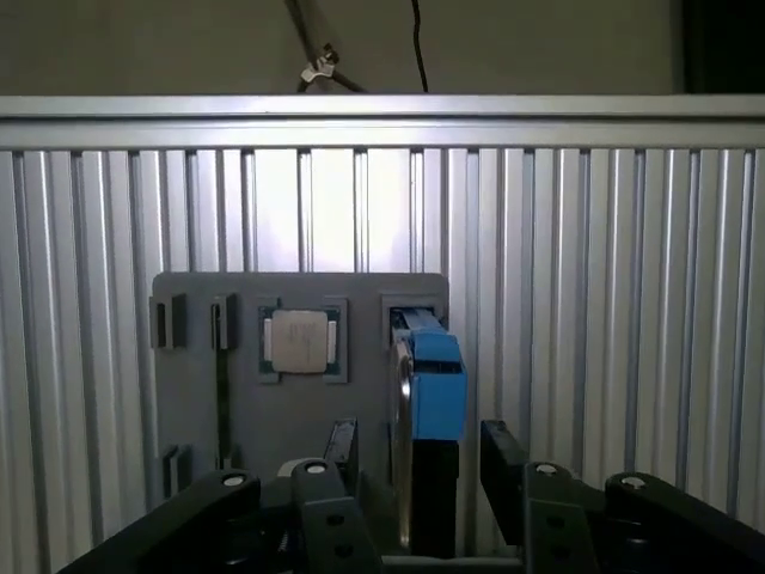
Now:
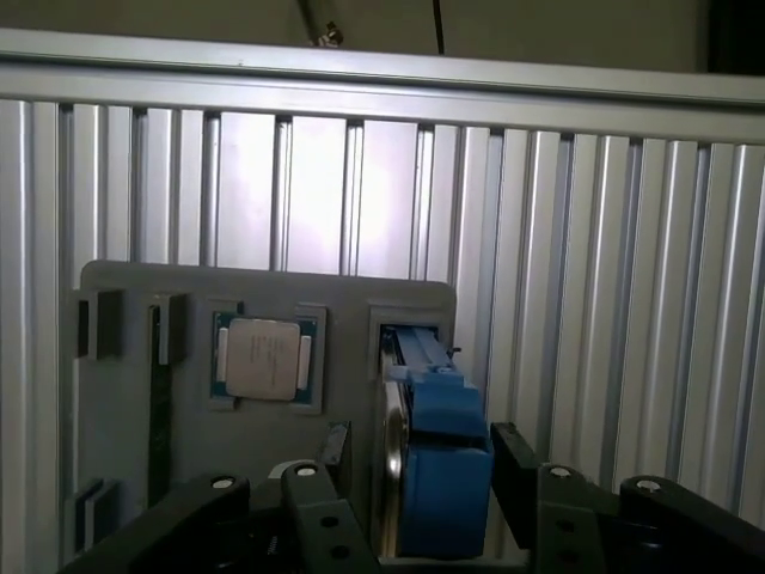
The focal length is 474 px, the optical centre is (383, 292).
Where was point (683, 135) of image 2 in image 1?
[623, 144]
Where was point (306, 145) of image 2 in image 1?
[323, 170]
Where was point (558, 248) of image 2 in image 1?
[528, 240]
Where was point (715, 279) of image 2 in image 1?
[657, 258]
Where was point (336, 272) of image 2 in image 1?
[352, 270]
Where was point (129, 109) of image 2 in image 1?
[182, 151]
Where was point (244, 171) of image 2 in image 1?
[275, 195]
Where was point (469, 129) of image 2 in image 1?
[450, 150]
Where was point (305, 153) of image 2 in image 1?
[322, 178]
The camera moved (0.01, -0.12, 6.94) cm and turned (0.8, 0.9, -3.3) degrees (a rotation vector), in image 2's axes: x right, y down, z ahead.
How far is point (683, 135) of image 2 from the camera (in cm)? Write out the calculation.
In image 1: (623, 144)
Lens distortion: small
Corrected for the turn = (623, 144) rotated by (-0.8, -0.9, 3.3) degrees = (621, 166)
Disparity in x = 621 - 683 = -62 px
Pixels from centre = 621 - 383 = 238 px
Depth = (focal length * move right - pixels from centre * move ahead) / disparity = (474 * 0.01 - 238 * 6.94) / (-62) = (4.74 - 1651.72) / (-62) = -1646.98 / (-62) = 26.6 cm
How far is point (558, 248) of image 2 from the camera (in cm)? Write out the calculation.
In image 1: (528, 240)
Lens distortion: small
Corrected for the turn = (528, 240) rotated by (-0.8, -0.9, 3.3) degrees = (522, 255)
Disparity in x = 522 - 558 = -36 px
Pixels from centre = 522 - 383 = 139 px
Depth = (focal length * move right - pixels from centre * move ahead) / disparity = (474 * 0.01 - 139 * 6.94) / (-36) = (4.74 - 964.66) / (-36) = -959.92 / (-36) = 26.7 cm
